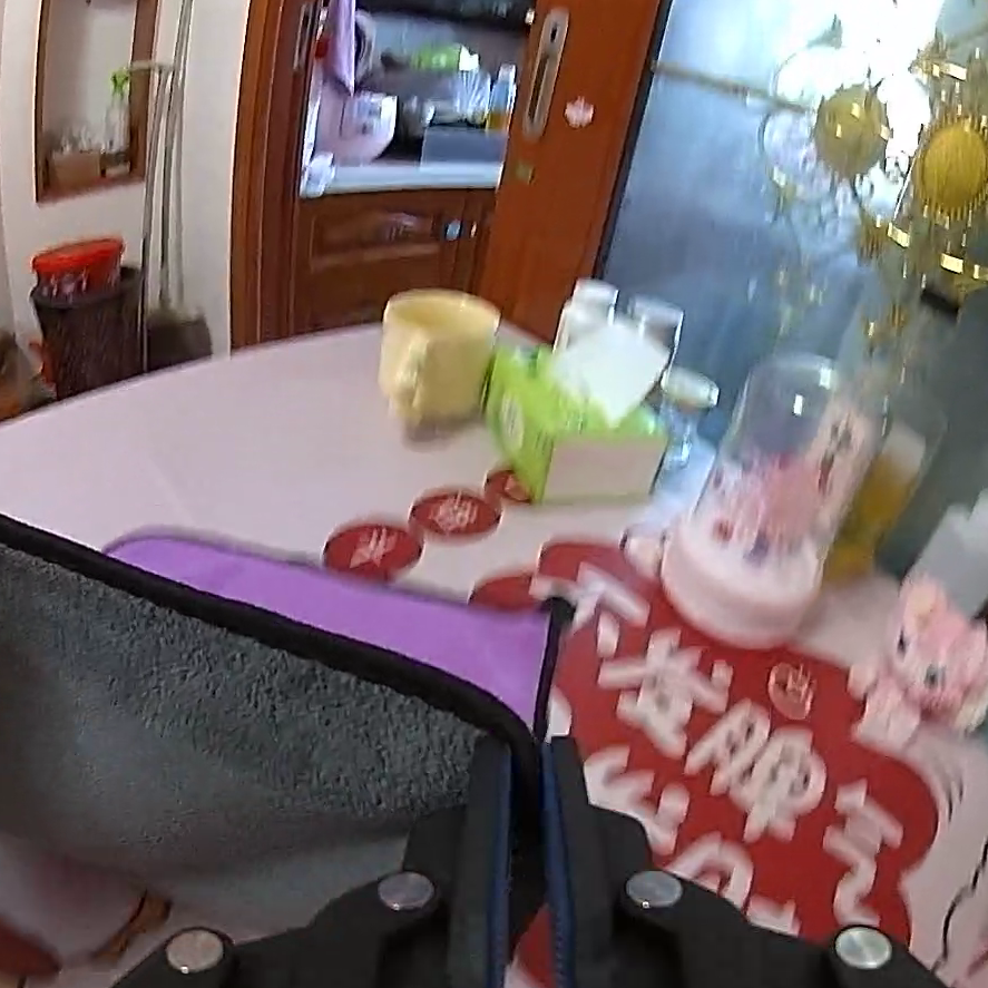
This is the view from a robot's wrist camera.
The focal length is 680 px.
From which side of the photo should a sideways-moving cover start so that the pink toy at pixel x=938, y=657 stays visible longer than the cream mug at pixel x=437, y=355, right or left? left
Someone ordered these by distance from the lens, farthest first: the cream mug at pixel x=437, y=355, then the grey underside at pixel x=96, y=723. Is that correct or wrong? correct
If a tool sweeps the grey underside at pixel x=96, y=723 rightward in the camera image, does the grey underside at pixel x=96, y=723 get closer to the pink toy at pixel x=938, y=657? yes
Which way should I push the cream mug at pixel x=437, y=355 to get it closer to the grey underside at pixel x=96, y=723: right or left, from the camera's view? left
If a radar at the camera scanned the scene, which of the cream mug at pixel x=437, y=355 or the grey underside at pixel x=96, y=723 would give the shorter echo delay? the grey underside
